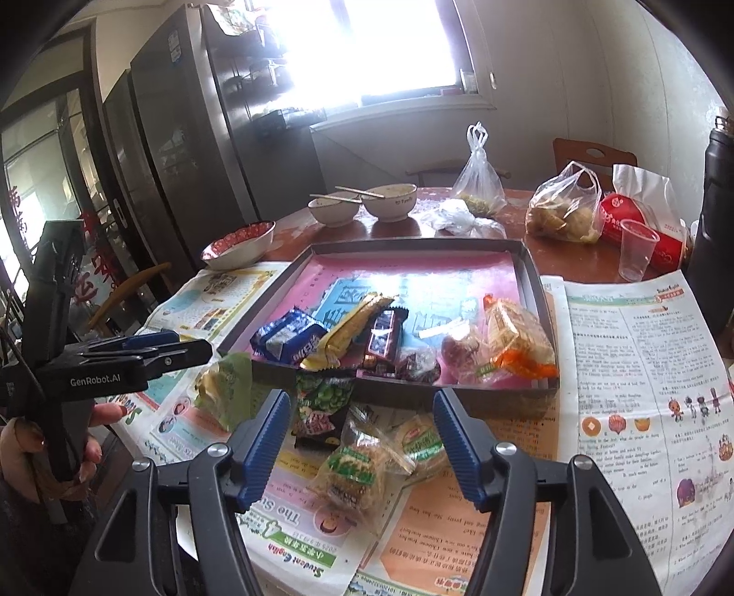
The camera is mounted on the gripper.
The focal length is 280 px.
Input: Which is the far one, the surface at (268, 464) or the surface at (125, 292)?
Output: The surface at (125, 292)
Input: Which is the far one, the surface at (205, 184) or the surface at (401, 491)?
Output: The surface at (205, 184)
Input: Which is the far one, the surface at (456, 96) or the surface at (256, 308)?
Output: The surface at (456, 96)
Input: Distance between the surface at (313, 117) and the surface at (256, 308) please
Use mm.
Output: Roughly 1082 millimeters
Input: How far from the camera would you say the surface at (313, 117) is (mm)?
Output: Roughly 964 millimeters
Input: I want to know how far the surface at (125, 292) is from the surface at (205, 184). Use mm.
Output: Roughly 578 millimeters
